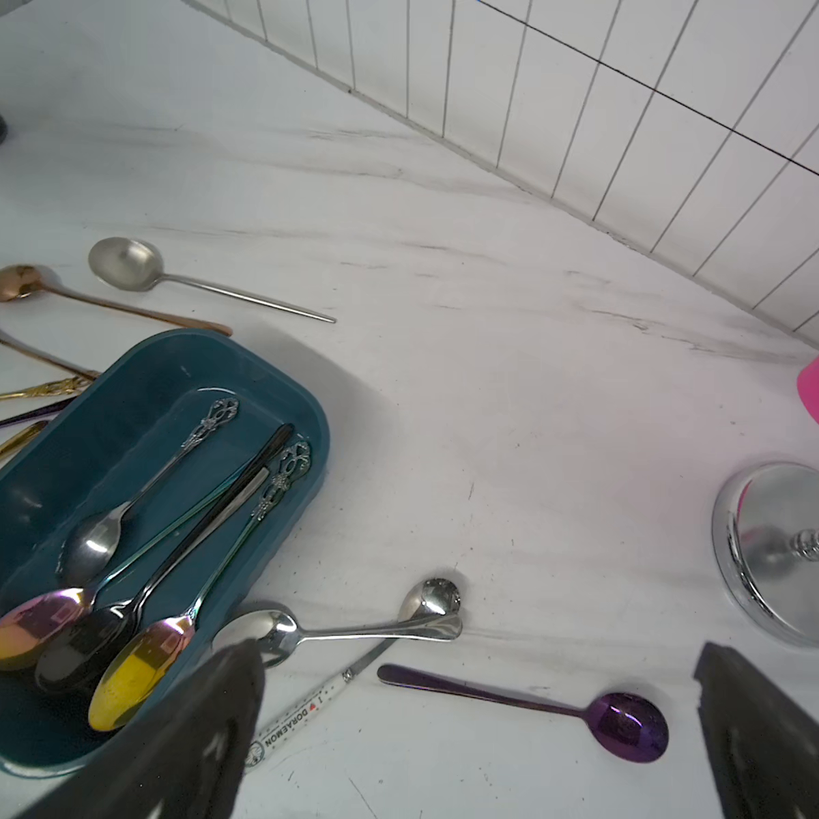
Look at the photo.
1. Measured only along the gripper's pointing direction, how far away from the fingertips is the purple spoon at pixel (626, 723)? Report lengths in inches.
approx. 5.3 in
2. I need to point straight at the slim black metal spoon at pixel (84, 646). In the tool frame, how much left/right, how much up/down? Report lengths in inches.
10.0 in left; 6.7 in down
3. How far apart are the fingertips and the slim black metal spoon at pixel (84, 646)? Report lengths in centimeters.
approx. 33.5 cm
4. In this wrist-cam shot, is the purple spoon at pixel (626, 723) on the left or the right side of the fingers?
right
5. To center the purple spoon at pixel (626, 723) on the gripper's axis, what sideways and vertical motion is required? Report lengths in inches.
4.0 in right; 9.4 in down
